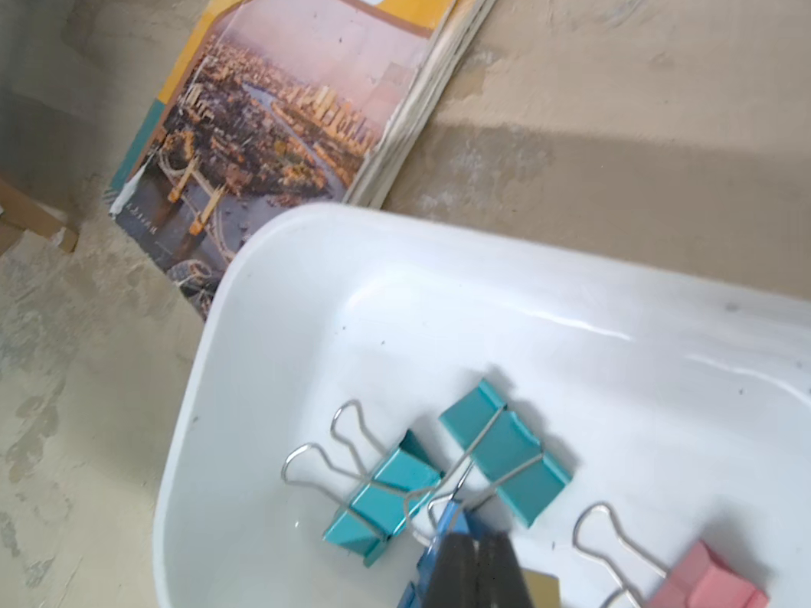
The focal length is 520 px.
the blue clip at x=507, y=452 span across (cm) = 2.4
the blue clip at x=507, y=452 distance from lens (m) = 0.207
